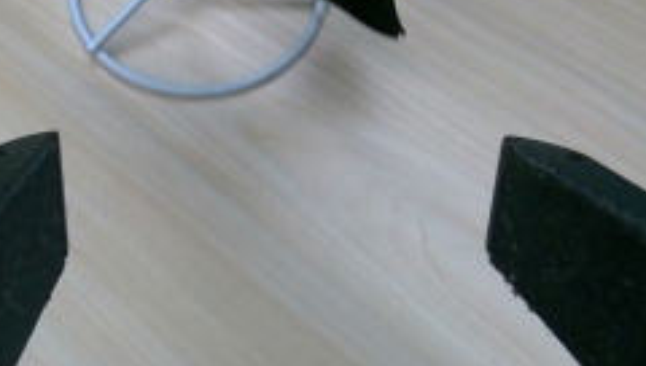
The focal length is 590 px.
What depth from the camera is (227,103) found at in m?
0.280

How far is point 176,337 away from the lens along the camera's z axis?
9.49 inches

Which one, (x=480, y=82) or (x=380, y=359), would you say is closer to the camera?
(x=380, y=359)

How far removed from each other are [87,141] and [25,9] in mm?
86

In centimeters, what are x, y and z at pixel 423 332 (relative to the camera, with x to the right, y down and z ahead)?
(4.0, 6.1, 25.9)

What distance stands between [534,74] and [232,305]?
0.616 feet

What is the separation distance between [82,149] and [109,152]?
0.043 ft

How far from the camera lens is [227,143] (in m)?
0.273

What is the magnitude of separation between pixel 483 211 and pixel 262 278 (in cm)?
10.4

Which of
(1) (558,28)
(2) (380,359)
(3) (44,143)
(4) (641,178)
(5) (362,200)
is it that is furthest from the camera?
(1) (558,28)

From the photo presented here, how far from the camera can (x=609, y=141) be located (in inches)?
11.89

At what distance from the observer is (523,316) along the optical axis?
0.268 metres

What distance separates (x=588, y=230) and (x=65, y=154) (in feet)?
0.773

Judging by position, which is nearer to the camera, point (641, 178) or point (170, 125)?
point (170, 125)

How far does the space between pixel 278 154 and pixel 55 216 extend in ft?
0.628

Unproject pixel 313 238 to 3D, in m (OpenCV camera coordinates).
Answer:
(-0.005, 0.024, 0.264)

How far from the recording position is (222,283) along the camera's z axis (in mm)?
252

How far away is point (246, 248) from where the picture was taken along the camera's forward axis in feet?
0.847

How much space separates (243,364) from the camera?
24.2 centimetres

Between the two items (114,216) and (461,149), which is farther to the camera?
(461,149)

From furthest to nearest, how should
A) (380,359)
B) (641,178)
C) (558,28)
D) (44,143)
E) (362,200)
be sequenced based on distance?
(558,28), (641,178), (362,200), (380,359), (44,143)

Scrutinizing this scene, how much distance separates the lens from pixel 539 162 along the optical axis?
0.298ft

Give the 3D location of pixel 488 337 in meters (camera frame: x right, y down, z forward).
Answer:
(0.066, 0.063, 0.262)
